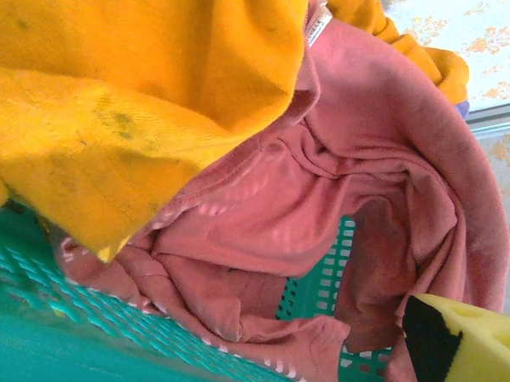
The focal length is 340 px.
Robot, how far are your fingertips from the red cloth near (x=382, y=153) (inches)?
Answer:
6.9
